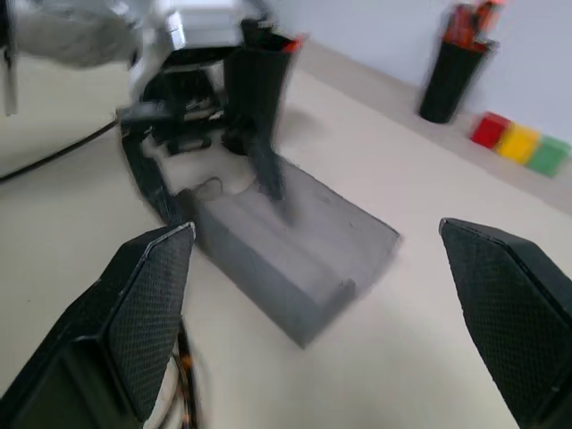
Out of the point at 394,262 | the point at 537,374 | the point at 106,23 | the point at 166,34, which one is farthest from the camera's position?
the point at 394,262

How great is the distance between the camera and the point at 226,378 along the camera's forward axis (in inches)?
8.02

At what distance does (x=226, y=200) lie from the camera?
1.041 feet

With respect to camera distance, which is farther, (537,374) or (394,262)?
(394,262)

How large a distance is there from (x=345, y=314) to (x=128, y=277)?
0.670ft

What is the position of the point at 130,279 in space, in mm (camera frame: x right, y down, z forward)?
(-28, 12, 65)

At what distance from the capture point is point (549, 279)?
64 millimetres

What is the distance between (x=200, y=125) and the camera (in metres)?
0.246

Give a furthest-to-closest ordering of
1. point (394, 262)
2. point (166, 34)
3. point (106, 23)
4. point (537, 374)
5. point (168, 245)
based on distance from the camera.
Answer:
point (394, 262)
point (106, 23)
point (166, 34)
point (168, 245)
point (537, 374)

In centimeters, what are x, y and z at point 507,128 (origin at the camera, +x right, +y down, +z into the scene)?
(31.9, -12.3, 50.3)

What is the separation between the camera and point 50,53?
9.54 inches

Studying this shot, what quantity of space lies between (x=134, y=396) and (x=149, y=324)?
0.013m

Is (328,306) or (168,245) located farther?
(328,306)

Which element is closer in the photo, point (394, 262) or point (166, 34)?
point (166, 34)

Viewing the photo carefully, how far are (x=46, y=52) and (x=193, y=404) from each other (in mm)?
249

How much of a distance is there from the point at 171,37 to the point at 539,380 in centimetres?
19.2

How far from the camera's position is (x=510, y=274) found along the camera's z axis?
0.229ft

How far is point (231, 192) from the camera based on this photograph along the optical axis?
328mm

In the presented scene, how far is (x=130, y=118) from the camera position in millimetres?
217

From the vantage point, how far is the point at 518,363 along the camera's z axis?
68mm

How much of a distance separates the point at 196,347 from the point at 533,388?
0.614ft

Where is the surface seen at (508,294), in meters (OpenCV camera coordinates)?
(0.045, 0.016, 0.070)

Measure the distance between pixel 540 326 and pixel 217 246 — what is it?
8.52 inches
